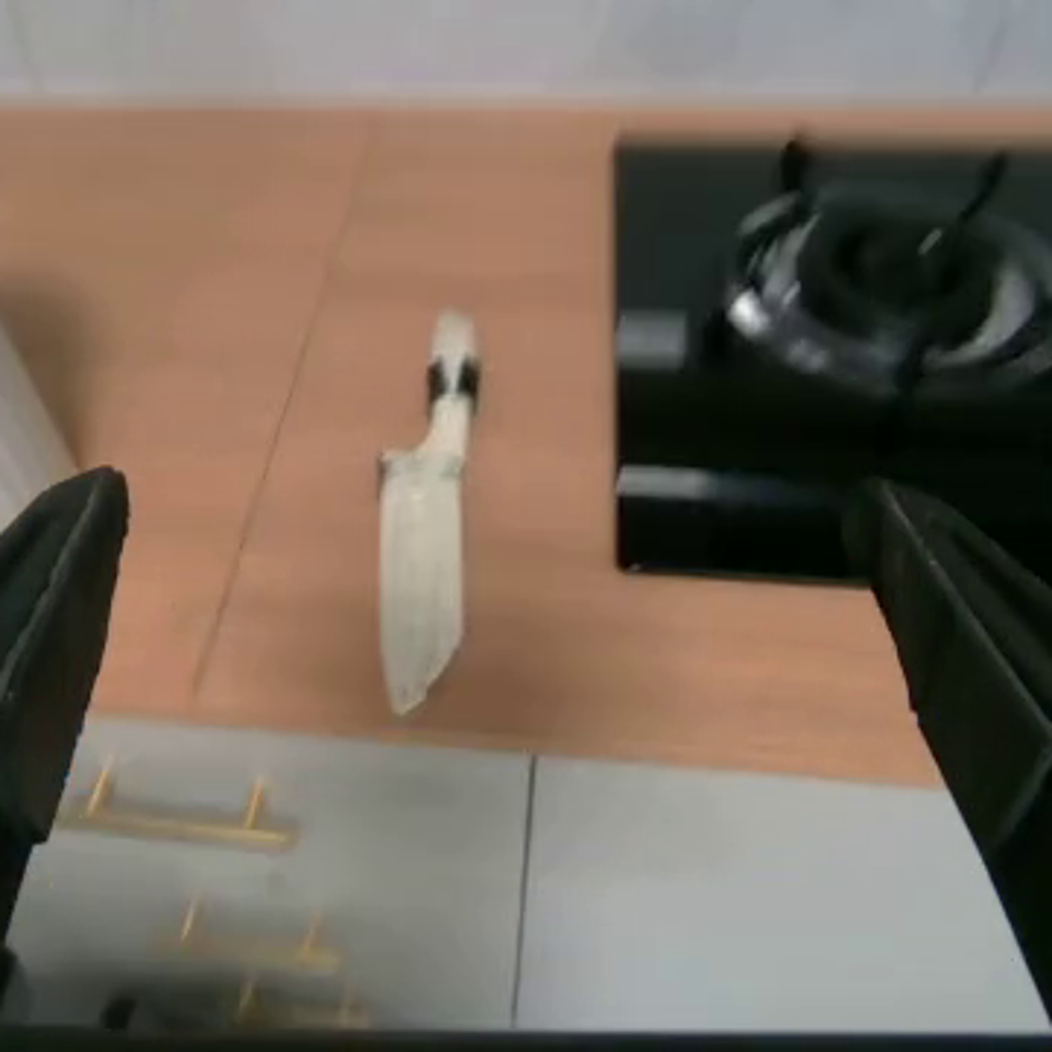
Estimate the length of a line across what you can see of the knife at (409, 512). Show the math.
Real span ≈ 4.5 cm
Edges: (377, 510), (462, 516)
Span in pixels = √((462 - 377)² + (516 - 510)²) = 85 px
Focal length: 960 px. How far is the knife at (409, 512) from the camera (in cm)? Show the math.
Distance = focal length × real span / span in pixels = 960 × 4.5 / 85 = 50.8 cm
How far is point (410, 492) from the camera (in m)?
0.510
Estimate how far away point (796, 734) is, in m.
0.432
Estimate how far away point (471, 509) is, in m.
0.516
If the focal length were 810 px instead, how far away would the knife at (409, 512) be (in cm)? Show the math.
Distance = focal length × real span / span in pixels = 810 × 4.5 / 85 = 42.9 cm
